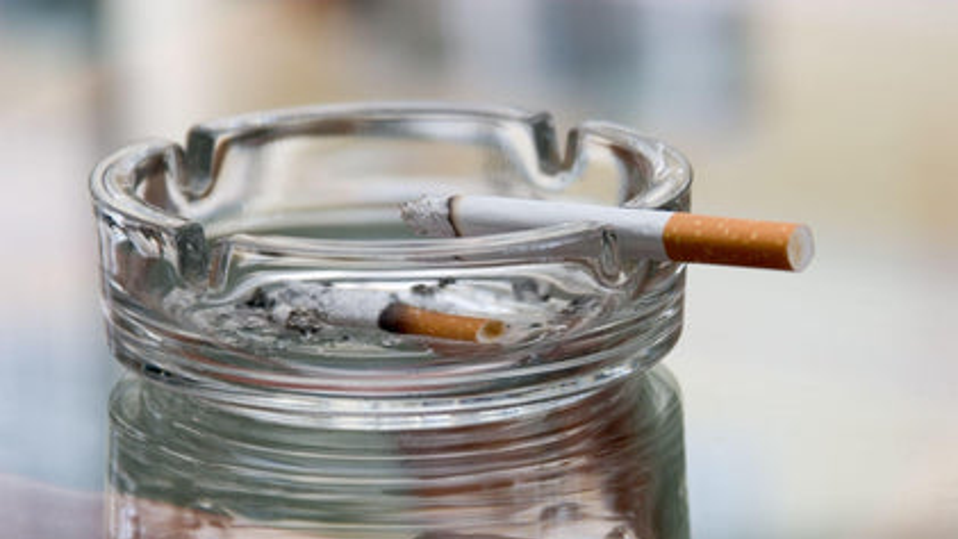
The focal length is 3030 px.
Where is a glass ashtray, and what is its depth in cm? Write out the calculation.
Position in the image: (387, 374)
Endpoints: (110, 328), (679, 424)
Size in pixels = √((679 - 110)² + (424 - 328)²) = 577 px
Real size ≈ 9.9 cm
Distance from the camera = focal length · real size / size in pixels = 3030 · 9.9 / 577 = 52.0 cm
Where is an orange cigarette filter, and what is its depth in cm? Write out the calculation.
Position in the image: (736, 242)
Endpoints: (663, 235), (811, 249)
Size in pixels = √((811 - 663)² + (249 - 235)²) = 149 px
Real size ≈ 2.5 cm
Distance from the camera = focal length · real size / size in pixels = 3030 · 2.5 / 149 = 50.8 cm
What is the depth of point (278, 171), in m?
0.634
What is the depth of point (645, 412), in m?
0.550
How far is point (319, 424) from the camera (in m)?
0.524
